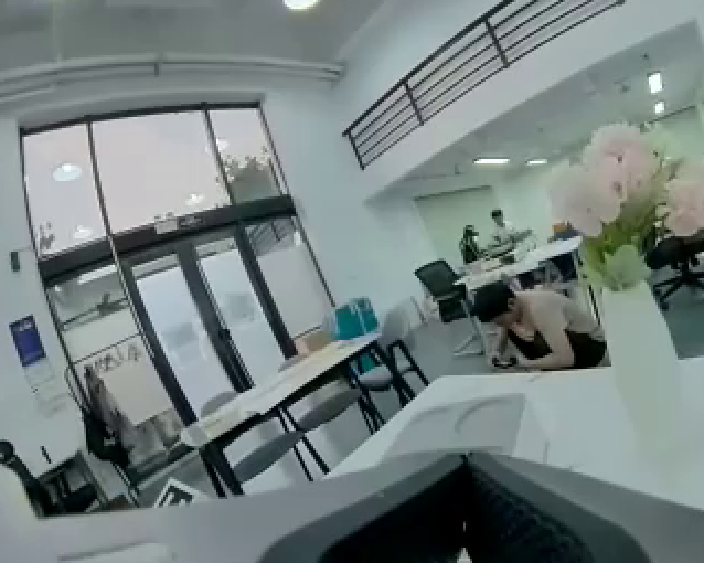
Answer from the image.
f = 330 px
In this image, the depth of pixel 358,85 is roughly 207.4 inches.
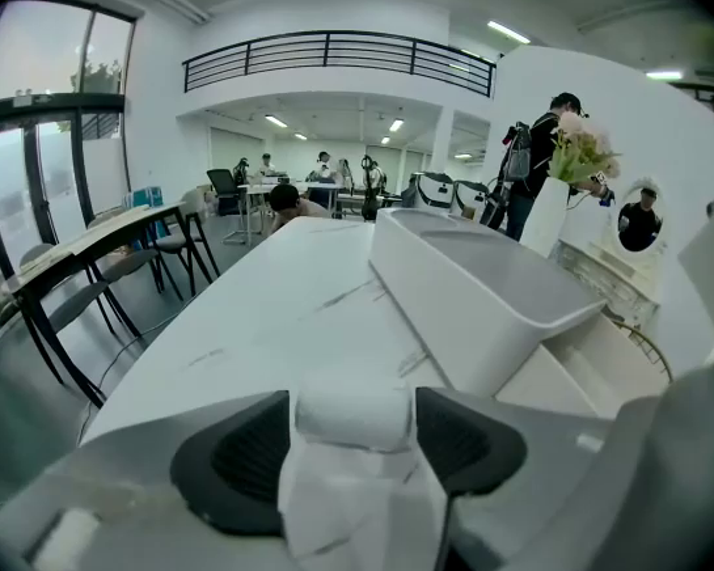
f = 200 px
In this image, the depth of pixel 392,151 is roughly 233.8 inches.
